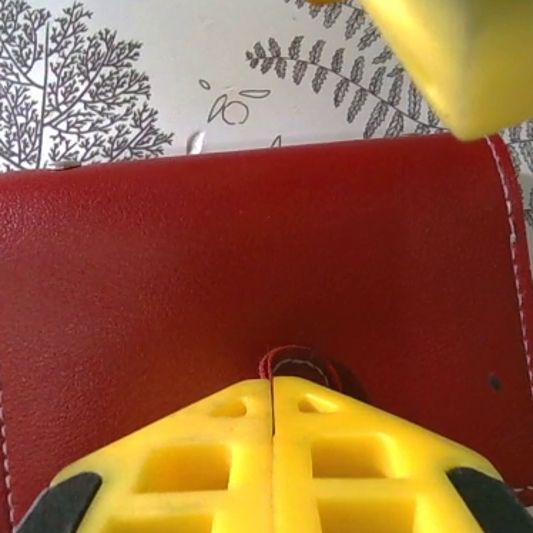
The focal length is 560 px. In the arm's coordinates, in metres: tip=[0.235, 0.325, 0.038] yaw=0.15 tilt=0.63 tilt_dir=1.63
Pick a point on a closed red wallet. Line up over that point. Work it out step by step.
Closed red wallet: pixel (245, 282)
Going straight down, the gripper lands at: (262, 386)
Error right in the image ≈ -0.004 m
Error up in the image ≈ 0.021 m
Image right, in the arm's axes = (cos(yaw), sin(yaw)) = (cos(0.15), sin(0.15)) = (0.989, 0.149)
Image up, in the arm's axes = (-sin(yaw), cos(yaw)) = (-0.149, 0.989)
Move = error right × image right + error up × image up = -0.004 × (0.989, 0.149) + 0.021 × (-0.149, 0.989) = (-0.007, 0.020) m
Target = tip + move = (0.235, 0.325) + (-0.007, 0.020) = (0.228, 0.345) m
Length of the move = √((-0.007)² + 0.020²) = 0.021 m
Lined up before moving (within 0.02 m)? 0.021 ≥ 0.02, so no
